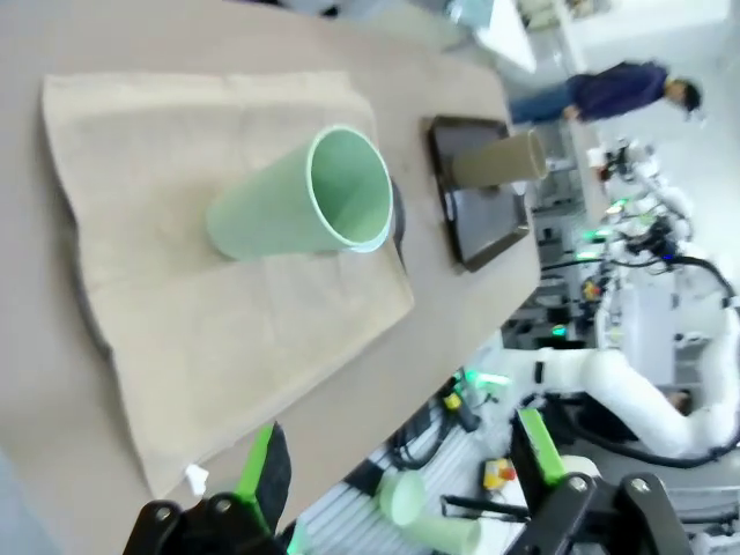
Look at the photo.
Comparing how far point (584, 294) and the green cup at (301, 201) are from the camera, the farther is point (584, 294).
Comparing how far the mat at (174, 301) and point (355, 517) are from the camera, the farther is point (355, 517).
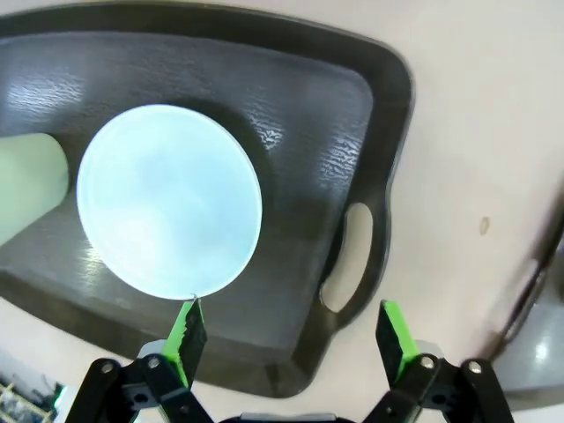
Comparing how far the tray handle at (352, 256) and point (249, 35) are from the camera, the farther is the tray handle at (352, 256).
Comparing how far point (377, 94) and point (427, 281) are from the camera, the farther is point (427, 281).
